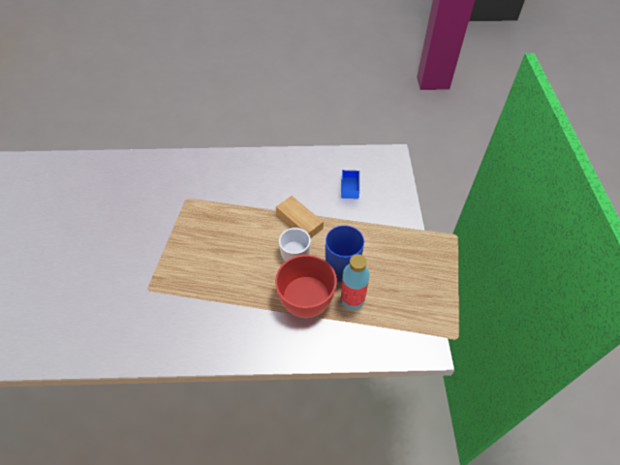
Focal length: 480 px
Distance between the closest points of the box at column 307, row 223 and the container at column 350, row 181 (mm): 94
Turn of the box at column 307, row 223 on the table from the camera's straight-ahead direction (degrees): 43
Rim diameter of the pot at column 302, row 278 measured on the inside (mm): 111
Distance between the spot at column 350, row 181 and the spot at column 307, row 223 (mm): 181
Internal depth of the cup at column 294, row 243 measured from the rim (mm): 44
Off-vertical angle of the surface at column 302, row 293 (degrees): 90
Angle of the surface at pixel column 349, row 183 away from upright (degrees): 90
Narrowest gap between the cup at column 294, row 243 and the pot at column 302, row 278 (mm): 20
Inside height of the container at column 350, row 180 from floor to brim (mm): 24
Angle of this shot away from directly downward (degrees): 36
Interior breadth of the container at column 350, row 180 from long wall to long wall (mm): 38
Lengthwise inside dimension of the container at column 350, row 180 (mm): 62
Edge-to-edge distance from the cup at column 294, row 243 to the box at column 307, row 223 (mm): 8
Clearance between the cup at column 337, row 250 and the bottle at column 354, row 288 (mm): 11
